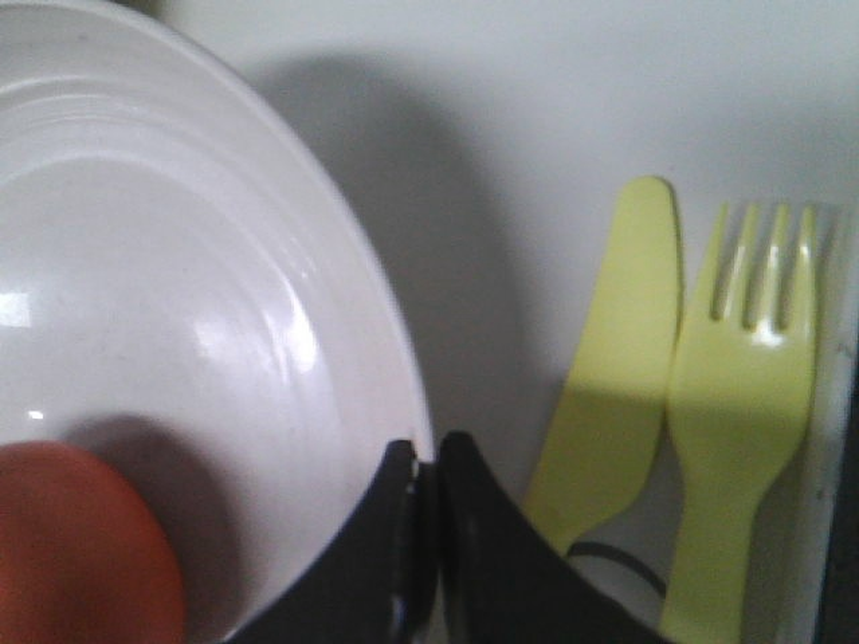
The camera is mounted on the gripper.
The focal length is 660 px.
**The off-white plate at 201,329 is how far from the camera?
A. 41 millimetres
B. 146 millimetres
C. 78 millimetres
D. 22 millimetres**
B

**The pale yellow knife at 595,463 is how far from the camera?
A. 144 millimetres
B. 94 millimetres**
A

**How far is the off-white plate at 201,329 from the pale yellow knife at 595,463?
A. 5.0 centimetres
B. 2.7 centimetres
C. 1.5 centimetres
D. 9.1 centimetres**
D

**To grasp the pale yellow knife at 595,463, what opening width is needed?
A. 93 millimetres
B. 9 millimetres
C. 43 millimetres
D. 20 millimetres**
D

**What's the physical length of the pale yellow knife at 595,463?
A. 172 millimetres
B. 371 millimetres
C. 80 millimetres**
C

